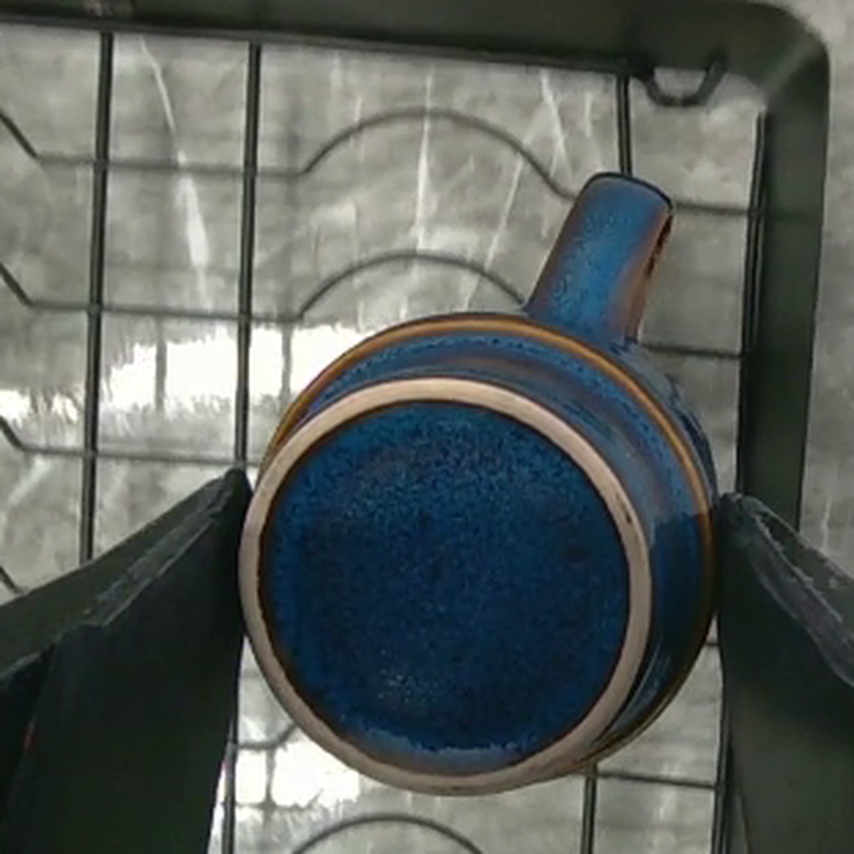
For someone looking through this camera's viewfinder, is the dish rack near (26,217) on their left or right?
Answer:
left
Were the photo reflected across its vertical midline, where would the dish rack near (26,217) end up, left or right?
Answer:
right
